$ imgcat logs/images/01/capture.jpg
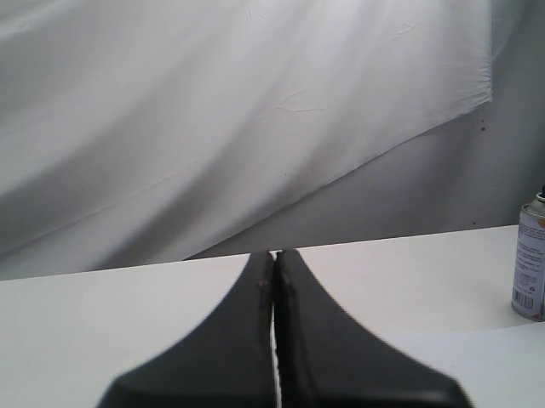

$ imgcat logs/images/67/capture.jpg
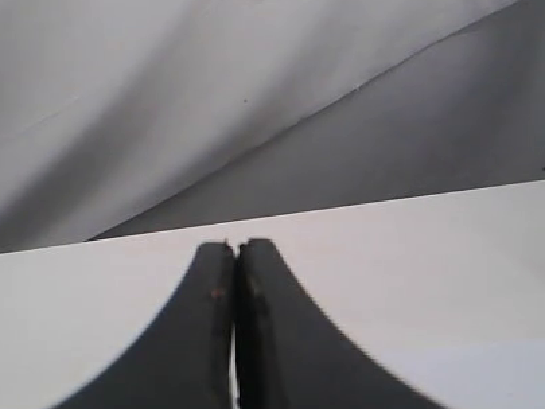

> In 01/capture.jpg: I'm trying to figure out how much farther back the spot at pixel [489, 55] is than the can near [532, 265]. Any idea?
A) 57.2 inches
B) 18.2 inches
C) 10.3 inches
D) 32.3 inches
B
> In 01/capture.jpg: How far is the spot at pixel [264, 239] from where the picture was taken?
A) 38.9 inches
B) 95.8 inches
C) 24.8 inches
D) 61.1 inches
A
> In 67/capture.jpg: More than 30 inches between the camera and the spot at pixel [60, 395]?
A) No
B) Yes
A
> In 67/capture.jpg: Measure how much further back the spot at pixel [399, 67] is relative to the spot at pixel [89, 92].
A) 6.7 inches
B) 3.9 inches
A
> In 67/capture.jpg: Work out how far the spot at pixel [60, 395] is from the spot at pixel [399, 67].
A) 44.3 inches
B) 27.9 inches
B
